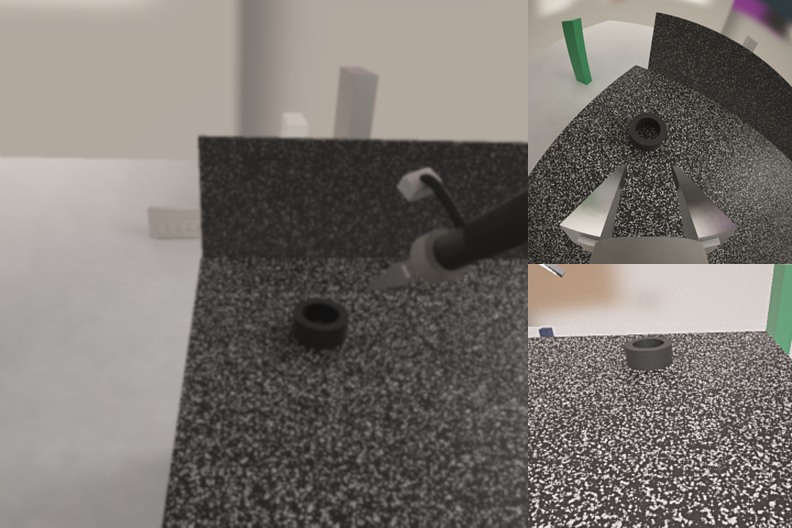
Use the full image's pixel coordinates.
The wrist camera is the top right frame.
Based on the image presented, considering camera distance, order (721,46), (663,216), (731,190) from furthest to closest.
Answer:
(721,46)
(731,190)
(663,216)

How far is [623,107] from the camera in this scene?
1.521 feet

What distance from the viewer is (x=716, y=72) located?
0.618 m

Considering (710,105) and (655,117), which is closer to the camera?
(655,117)

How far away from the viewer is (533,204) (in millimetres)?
219

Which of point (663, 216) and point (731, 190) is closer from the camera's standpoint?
point (663, 216)

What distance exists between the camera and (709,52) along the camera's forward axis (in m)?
0.552

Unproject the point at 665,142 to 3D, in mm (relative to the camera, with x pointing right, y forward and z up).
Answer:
(17, 423, -35)

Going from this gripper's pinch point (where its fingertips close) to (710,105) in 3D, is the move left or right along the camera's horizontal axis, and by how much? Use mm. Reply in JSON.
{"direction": "right", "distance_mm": 247}

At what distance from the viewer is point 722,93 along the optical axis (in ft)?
2.284

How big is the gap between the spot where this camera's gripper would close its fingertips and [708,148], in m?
0.336

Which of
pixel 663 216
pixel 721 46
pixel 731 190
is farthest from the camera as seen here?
pixel 721 46

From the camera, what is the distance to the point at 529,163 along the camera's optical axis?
952 mm

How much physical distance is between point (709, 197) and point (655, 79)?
0.536m

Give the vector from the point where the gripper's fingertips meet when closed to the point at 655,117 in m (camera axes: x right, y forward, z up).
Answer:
(0.001, 0.241, 0.091)

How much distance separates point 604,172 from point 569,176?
116mm

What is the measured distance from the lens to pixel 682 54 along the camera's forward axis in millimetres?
628

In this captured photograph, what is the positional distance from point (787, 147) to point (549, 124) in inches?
98.59

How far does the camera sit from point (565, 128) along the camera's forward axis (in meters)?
0.372

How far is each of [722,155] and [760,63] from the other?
50.1cm

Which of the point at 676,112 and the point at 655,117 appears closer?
the point at 655,117

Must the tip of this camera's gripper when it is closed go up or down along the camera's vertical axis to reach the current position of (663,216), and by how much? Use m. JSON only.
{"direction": "down", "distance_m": 0.188}

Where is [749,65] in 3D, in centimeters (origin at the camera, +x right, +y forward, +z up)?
(45.9, 48.7, 33.3)

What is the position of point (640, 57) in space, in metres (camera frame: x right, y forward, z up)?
(-0.373, 2.316, 1.533)

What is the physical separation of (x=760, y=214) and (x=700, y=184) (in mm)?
337

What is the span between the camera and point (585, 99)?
1.546m

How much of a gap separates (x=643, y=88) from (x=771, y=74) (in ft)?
2.181
